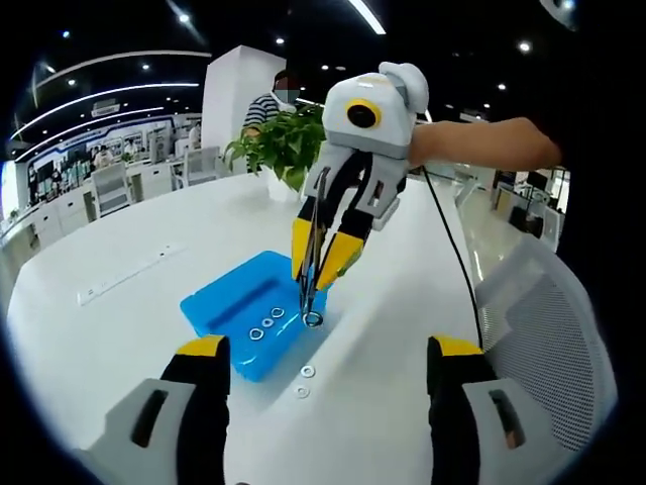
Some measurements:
The distance from the camera to the point at (237, 227) is 512 millimeters.
The distance from the camera to the container seen at (227, 304) comes out to 264 millimeters.
From the point at (247, 306) to the container seen at (227, 304) it is 30 millimeters.
From the point at (289, 158) to the tweezers seen at (311, 274) it is 525 millimeters.
The range from the camera to the point at (373, 105) is 127 millimeters.
The point at (235, 404) appears at a camera distance of 153 millimeters.
From the viewpoint of this photo, the tweezers seen at (311, 274) are 167 millimeters away.
Of the point at (280, 358) and the point at (289, 158), the one with the larger depth is the point at (289, 158).
